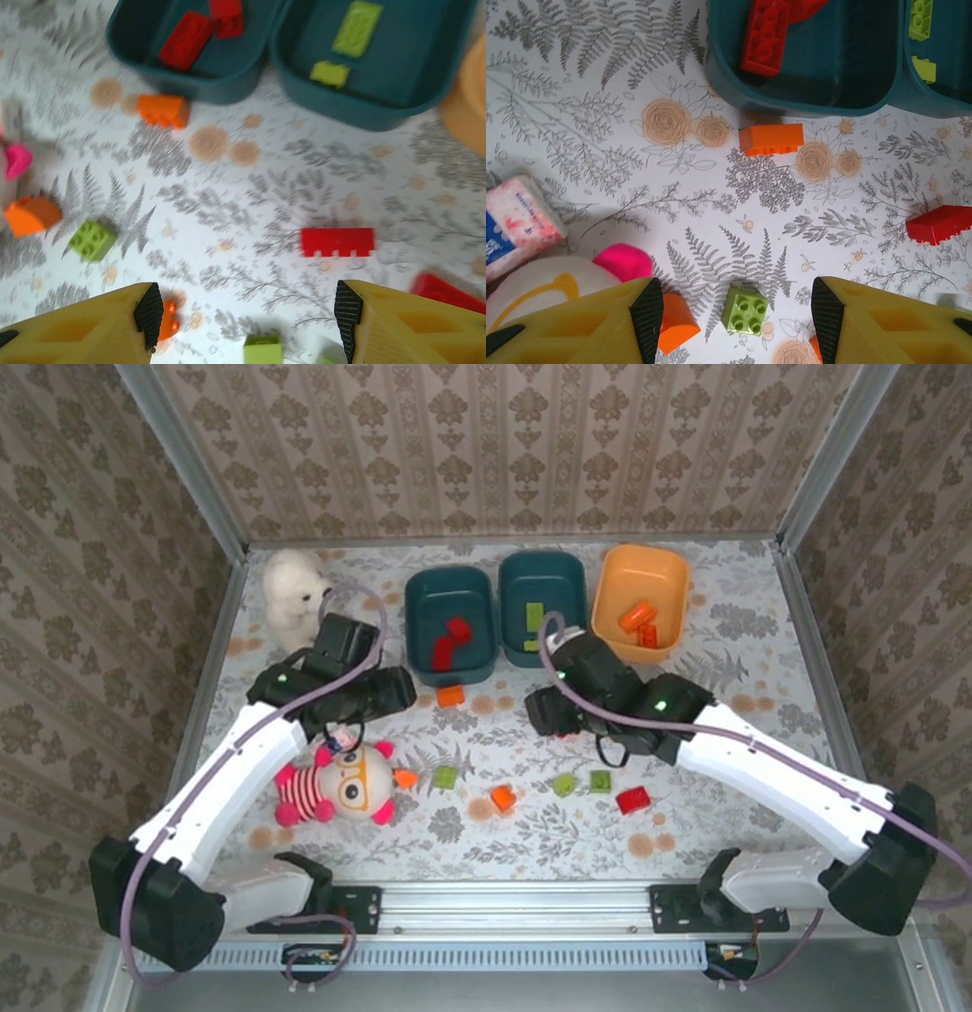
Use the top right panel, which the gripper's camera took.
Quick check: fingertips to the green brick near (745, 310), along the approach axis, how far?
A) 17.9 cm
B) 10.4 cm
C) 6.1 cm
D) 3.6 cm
B)
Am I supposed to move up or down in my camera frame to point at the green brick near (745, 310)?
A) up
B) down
B)
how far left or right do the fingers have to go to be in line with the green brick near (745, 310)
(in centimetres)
right by 0.9 cm
